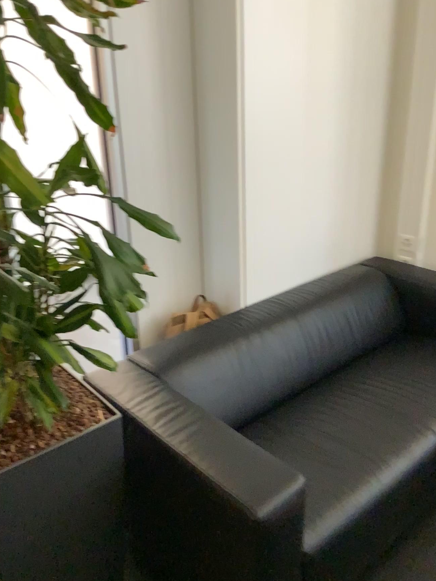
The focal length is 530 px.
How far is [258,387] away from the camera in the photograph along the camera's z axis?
2.08 metres

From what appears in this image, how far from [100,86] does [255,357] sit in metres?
1.17

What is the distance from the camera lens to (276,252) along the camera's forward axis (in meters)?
2.45

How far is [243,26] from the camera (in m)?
1.95

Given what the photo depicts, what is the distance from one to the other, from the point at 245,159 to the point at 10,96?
1405 mm

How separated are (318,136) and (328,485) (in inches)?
60.6

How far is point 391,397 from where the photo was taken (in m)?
2.03

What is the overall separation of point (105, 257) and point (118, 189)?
0.87 meters

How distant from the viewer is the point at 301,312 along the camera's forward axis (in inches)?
90.9

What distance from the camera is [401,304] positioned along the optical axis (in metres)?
2.62

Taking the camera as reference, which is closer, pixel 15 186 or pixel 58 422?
pixel 15 186

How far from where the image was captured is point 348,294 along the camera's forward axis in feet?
8.17

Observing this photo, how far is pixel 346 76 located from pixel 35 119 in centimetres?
231

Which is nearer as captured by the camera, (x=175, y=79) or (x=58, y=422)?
(x=58, y=422)

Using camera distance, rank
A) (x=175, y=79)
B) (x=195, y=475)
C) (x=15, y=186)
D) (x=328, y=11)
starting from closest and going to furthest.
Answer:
(x=15, y=186), (x=195, y=475), (x=175, y=79), (x=328, y=11)

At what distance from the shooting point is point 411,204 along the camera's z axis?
105 inches

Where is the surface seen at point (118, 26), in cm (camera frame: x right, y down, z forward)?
(-36, -95, 188)

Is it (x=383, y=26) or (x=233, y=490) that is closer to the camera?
(x=233, y=490)

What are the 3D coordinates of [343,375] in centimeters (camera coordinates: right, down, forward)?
(53, 35, 224)

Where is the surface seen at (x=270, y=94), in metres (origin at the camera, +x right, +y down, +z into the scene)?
(0.22, -0.80, 2.15)

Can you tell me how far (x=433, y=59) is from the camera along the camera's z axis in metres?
2.39

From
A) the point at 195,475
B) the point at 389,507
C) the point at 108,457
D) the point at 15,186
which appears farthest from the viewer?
the point at 389,507

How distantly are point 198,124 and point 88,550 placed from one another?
160 cm
